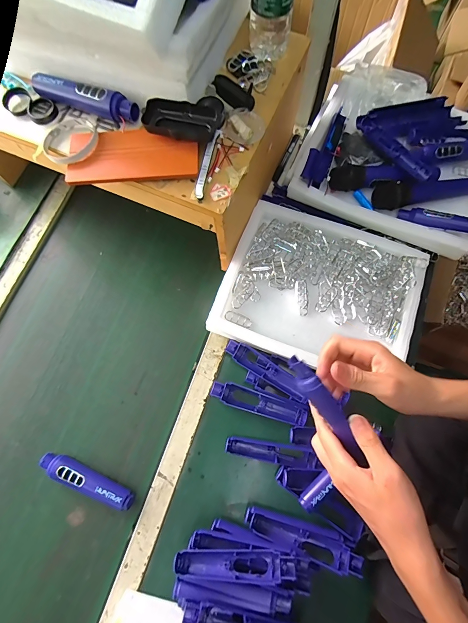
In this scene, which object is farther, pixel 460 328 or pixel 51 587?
pixel 460 328

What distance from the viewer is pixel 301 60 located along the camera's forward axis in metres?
0.559

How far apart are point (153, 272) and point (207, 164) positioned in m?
0.268

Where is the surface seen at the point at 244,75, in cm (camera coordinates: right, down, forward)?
(1.8, -38.9, 53.3)

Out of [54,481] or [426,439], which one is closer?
[426,439]

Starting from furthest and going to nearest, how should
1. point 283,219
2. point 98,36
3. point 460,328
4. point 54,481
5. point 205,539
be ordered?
point 460,328 > point 283,219 > point 54,481 > point 205,539 > point 98,36

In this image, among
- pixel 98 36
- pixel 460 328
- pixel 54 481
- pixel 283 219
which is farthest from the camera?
pixel 460 328

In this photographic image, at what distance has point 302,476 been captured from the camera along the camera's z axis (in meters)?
0.521

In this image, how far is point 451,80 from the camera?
1.434m

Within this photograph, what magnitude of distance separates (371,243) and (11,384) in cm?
74.2

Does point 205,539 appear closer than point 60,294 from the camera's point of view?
Yes

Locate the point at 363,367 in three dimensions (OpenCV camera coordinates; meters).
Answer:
(0.143, 0.062, 0.348)

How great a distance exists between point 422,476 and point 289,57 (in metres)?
0.673

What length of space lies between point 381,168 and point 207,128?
34.0 centimetres

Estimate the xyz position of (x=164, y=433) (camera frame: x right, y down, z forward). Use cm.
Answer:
(-12.8, 22.5, 58.1)

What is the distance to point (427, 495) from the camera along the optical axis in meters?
0.385

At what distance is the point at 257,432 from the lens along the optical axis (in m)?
0.565

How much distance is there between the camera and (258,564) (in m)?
0.468

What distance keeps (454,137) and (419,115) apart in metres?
0.085

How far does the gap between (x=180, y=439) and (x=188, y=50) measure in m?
0.586

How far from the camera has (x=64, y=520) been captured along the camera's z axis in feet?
1.733

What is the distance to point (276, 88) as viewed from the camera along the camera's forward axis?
53.5cm

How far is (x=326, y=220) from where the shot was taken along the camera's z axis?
0.635 meters
